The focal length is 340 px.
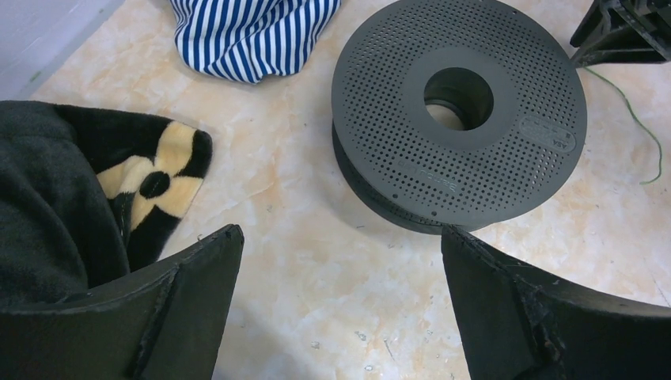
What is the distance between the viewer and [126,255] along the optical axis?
28.6cm

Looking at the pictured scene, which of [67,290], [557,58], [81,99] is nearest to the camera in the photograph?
[67,290]

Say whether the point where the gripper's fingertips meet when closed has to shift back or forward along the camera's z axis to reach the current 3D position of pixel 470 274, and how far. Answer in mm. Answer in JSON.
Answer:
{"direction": "back", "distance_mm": 34}

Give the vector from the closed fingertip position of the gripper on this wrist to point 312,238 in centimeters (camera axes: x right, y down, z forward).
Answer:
(-2.6, 2.4, 15.4)

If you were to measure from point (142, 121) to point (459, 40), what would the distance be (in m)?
0.280

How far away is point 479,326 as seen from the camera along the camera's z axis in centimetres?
10.7

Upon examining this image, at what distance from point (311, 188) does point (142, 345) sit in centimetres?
24.1

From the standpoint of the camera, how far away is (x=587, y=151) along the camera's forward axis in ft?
1.071

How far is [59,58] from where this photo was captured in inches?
14.19

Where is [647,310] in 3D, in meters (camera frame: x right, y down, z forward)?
(0.055, 0.022, 0.061)

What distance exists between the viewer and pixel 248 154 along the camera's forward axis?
1.054 feet

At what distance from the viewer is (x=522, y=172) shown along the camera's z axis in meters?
0.250

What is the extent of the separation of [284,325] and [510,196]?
20.5 cm

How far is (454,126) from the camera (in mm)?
330

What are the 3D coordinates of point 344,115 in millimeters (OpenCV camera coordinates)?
(3, -56, 259)

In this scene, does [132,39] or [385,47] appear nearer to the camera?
[385,47]

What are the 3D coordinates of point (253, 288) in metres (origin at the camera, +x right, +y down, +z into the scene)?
(-0.075, 0.084, 0.292)

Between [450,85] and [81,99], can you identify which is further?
[81,99]

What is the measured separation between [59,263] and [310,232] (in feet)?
0.590

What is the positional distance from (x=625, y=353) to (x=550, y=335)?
0.019 m

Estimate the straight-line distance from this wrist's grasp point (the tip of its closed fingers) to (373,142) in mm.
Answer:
123

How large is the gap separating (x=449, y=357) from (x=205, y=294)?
0.240 m

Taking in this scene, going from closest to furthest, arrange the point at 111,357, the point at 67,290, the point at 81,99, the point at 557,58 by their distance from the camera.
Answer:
the point at 111,357 → the point at 67,290 → the point at 557,58 → the point at 81,99

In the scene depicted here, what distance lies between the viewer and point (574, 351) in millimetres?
64

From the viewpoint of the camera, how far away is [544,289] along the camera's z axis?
0.080 meters

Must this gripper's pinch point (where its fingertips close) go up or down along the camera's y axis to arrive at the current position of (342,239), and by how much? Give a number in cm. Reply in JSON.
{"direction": "down", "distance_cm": 2.4}

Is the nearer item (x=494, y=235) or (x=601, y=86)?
(x=494, y=235)
